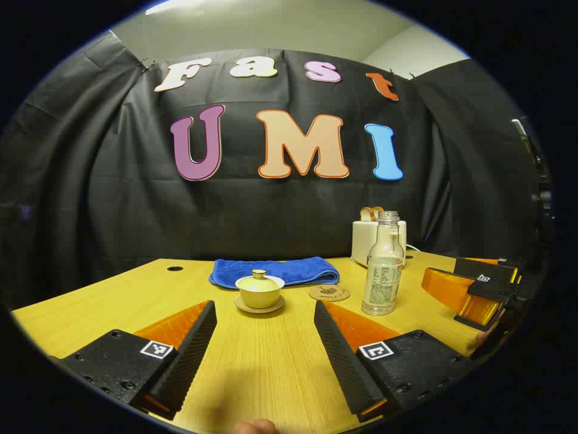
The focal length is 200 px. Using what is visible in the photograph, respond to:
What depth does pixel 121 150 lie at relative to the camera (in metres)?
0.550

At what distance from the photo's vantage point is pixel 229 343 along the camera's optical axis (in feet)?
0.655

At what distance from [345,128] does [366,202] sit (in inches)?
14.49

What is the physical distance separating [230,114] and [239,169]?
0.943 ft

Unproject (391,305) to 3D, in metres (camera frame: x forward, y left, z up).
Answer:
(0.272, -0.187, -0.173)

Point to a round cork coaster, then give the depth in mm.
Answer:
(329, 293), 385 mm

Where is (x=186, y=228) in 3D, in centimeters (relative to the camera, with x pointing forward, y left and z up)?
(66.6, 39.1, -5.0)

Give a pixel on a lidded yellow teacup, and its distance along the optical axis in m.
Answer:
(259, 291), 0.287 m

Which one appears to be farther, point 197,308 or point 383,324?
point 383,324

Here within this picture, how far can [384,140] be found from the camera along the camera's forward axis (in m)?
0.755

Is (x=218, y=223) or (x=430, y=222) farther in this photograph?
(x=430, y=222)

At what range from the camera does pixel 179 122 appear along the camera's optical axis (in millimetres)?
636

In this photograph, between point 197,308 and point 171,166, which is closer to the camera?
point 197,308

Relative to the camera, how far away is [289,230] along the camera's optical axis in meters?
0.718

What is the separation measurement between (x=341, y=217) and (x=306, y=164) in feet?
0.882

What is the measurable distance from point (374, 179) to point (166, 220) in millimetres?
872

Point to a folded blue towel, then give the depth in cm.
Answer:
(274,271), 47.7 cm

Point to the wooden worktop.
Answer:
(255, 367)

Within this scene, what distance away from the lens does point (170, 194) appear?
2.129ft

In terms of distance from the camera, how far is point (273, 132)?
0.684 m

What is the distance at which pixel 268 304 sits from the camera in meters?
0.301
